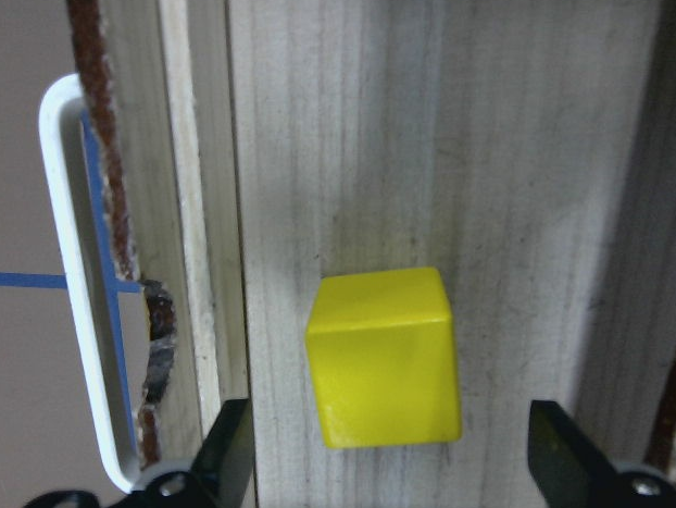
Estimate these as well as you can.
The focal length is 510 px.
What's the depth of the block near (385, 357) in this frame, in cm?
It's about 17.0 cm away.
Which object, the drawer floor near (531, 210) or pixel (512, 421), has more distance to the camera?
Pixel (512, 421) lies farther out.
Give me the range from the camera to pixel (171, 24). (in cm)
Looks like 15.4 cm.
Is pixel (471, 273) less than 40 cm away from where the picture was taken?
Yes.
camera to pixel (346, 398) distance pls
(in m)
Roughly 0.175 m from the viewpoint.
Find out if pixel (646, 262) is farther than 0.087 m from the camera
Yes.
